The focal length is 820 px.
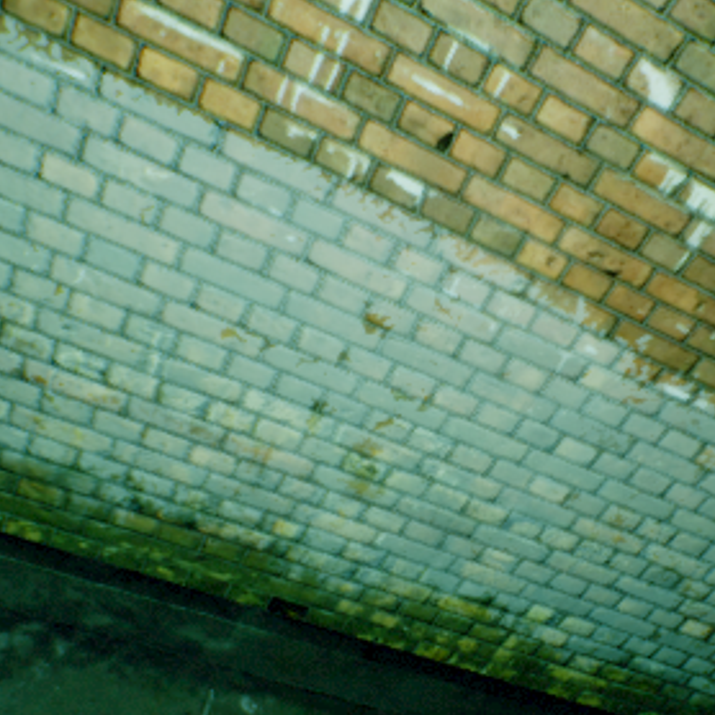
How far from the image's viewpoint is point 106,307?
259cm

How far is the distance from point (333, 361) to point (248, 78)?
2.75 feet

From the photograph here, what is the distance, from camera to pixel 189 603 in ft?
10.0

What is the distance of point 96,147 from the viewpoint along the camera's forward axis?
2356mm

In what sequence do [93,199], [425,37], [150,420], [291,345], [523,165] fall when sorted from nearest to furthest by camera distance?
[425,37] → [523,165] → [93,199] → [291,345] → [150,420]

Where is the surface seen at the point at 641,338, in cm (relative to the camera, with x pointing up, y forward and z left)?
(6, 250, -90)

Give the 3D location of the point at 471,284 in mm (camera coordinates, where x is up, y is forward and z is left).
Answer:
(210, 2459, -354)

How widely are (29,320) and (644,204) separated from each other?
182 cm

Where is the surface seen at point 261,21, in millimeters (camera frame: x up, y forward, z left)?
(801, 2155, 212)

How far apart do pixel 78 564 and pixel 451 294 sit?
1.65 m

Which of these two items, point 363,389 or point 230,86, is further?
point 363,389

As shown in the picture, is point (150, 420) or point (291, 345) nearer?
point (291, 345)

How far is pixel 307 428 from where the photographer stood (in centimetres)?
275

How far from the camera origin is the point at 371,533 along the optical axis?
2.96 meters

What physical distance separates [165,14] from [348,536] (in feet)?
5.65

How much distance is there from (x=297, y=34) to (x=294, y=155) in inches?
11.8

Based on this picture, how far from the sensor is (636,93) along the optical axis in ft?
6.97

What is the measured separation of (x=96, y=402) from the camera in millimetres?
2751

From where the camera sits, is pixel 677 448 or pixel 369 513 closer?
pixel 677 448

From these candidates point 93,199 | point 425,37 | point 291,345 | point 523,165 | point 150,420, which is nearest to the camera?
point 425,37

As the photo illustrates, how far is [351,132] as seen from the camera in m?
2.27

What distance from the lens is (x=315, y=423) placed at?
274cm

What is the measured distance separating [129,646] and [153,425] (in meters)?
0.91
